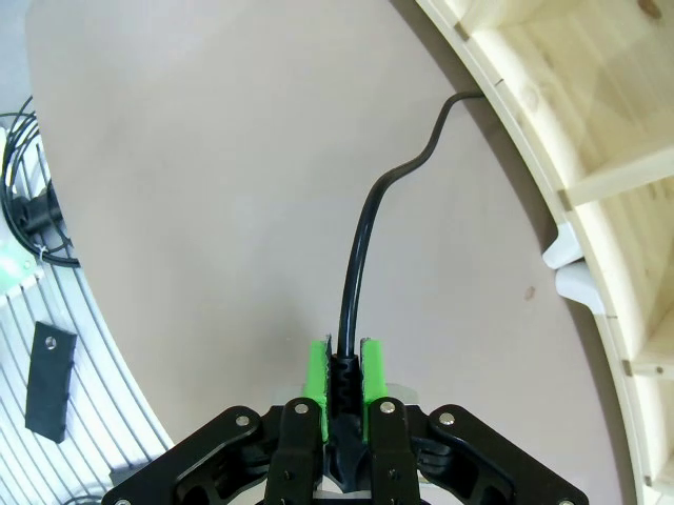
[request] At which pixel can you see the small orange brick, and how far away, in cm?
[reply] I can't answer that: there isn't a small orange brick in the photo.
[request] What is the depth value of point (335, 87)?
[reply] 33.5 centimetres or so.
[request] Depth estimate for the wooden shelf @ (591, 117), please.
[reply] About 31.2 centimetres from the camera.
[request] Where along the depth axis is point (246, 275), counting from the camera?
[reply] Approximately 30.1 centimetres.
